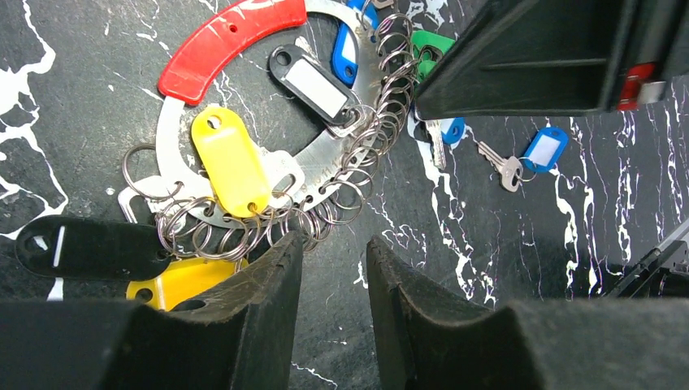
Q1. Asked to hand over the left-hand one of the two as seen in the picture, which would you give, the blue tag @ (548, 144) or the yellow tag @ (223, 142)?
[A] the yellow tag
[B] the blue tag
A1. A

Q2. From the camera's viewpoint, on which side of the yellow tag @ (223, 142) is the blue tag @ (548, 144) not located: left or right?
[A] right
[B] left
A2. B

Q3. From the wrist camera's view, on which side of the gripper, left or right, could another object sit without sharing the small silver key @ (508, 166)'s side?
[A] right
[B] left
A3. B

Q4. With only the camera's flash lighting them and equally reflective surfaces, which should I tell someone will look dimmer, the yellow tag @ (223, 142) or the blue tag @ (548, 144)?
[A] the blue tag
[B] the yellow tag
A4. A

